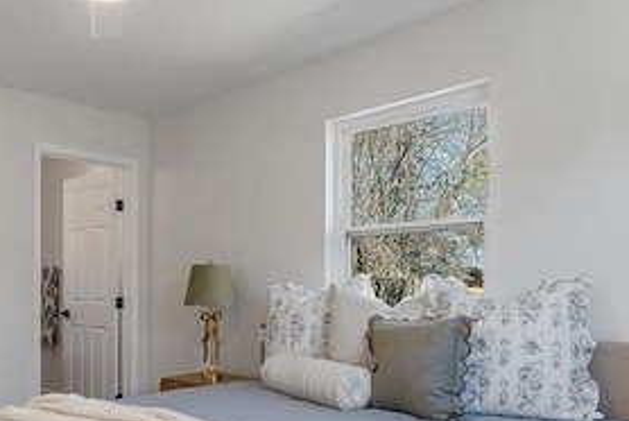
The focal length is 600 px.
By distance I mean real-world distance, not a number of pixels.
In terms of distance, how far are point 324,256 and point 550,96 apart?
54.3 inches

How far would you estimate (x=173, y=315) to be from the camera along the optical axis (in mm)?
4371

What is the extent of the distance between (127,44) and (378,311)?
195 cm

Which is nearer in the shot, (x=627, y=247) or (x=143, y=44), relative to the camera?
(x=627, y=247)

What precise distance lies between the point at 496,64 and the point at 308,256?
1.38 meters

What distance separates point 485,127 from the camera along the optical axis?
10.2ft

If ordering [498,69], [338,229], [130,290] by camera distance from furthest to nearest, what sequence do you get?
[130,290] → [338,229] → [498,69]

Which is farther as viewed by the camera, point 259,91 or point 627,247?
point 259,91

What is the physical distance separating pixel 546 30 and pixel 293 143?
57.5 inches

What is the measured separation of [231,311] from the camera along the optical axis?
13.1 ft

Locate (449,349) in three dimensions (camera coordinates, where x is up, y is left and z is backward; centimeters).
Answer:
(-54, -49, -232)

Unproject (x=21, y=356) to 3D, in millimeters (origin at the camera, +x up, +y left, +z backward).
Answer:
(-989, 1997, -3765)

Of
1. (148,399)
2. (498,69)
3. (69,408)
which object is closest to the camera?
(69,408)

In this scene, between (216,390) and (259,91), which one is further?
(259,91)

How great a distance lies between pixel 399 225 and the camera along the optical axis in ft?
10.9

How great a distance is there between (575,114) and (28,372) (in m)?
3.52

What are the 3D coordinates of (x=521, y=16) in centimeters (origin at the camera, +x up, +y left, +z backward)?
(81, -87, -296)

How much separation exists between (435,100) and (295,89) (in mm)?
909

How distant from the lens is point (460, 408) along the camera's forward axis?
224cm

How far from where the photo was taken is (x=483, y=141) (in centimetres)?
309

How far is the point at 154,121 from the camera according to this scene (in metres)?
4.70

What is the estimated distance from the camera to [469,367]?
2435 millimetres

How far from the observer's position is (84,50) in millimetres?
3372
